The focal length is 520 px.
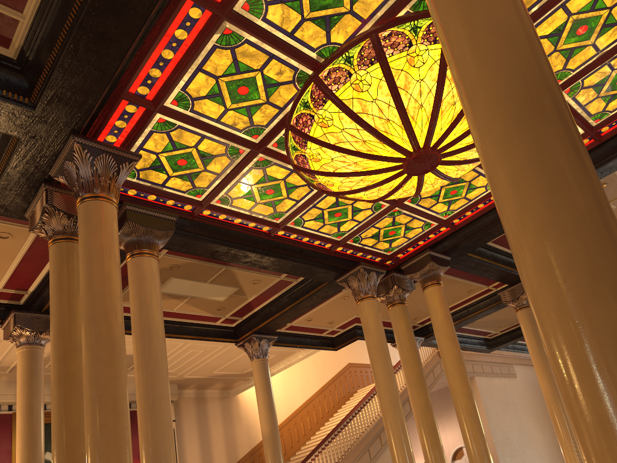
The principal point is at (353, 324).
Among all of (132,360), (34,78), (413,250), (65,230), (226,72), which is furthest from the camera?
(132,360)

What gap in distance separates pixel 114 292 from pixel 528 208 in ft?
13.3

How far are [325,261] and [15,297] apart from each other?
4.82 m

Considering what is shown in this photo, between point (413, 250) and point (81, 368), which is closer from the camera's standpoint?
point (81, 368)

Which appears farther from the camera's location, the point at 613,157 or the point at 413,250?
the point at 413,250

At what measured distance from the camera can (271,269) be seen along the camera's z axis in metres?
8.35

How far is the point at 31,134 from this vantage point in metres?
4.81

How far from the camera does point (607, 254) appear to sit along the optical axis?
1623 millimetres

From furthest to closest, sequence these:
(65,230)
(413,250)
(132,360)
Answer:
(132,360)
(413,250)
(65,230)

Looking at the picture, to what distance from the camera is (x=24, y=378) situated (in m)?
7.69

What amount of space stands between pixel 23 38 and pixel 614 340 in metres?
5.00

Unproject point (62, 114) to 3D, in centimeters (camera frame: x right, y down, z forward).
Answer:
(-259, -188, 468)

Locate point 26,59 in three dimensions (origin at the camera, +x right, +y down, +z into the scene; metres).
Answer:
(-2.74, -2.23, 4.40)

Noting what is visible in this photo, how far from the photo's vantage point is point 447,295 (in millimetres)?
12126

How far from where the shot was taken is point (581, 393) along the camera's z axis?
1.58 m

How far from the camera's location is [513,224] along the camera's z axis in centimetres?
181

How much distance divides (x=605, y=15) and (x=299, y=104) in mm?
3223

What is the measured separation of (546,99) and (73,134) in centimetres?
458

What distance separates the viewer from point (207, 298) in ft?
31.3

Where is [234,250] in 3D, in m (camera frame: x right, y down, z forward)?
(-1.68, -1.07, 7.54)

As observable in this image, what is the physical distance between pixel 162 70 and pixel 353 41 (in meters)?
1.77

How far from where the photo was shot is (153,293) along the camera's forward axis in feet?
19.6
